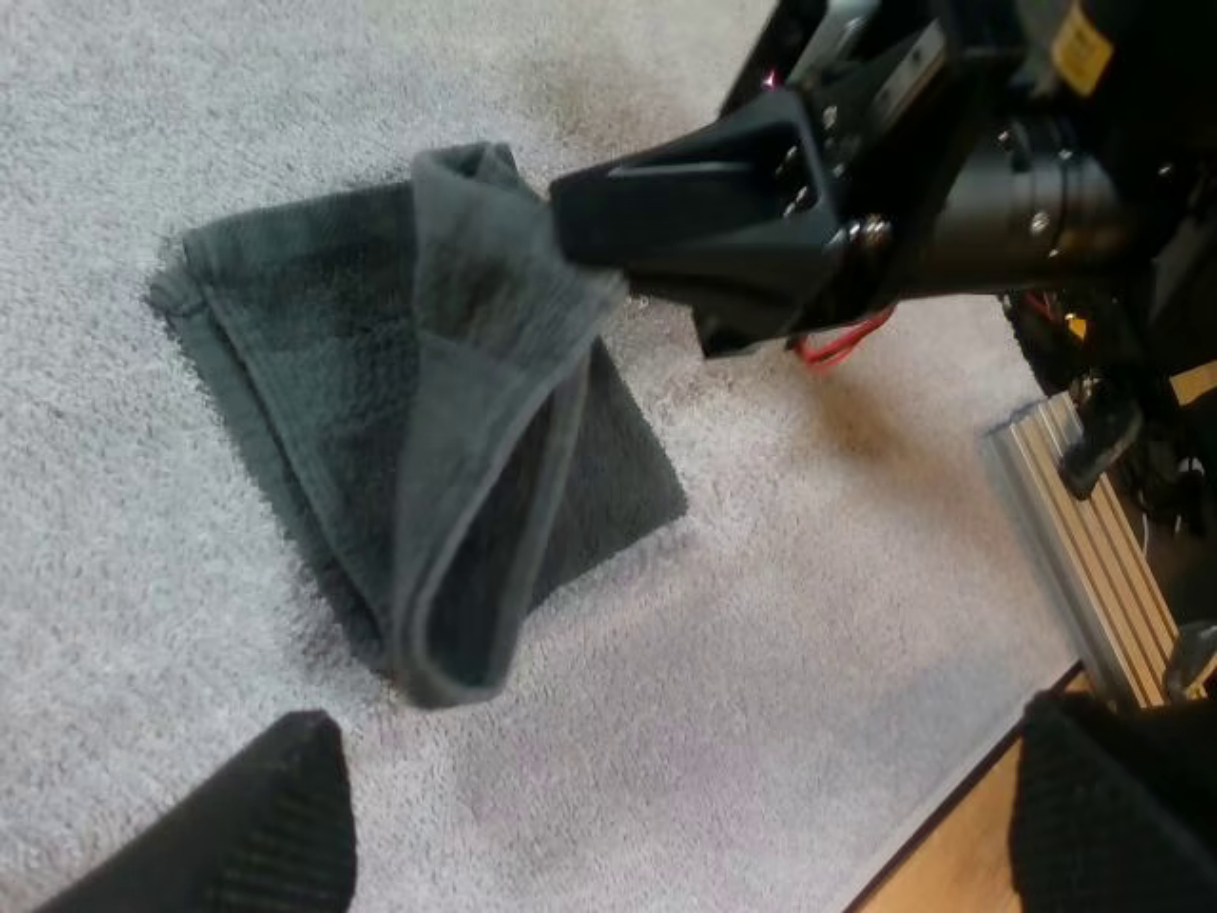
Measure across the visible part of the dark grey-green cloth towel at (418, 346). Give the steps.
True span ~ 14.1 cm
Endpoints: (330, 196), (559, 584)
Span in the image = sqrt((559 - 330)**2 + (584 - 196)**2) = 451 px
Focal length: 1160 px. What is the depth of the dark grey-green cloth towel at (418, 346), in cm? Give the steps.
Distance from the camera = focal length * true span / span in the image = 1160 * 14.1 / 451 = 36.3 cm
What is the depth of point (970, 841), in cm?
47.7
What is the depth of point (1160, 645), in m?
0.60
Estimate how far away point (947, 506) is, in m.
0.54
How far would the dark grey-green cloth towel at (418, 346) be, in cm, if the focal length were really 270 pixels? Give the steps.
Distance from the camera = focal length * true span / span in the image = 270 * 14.1 / 451 = 8.4 cm
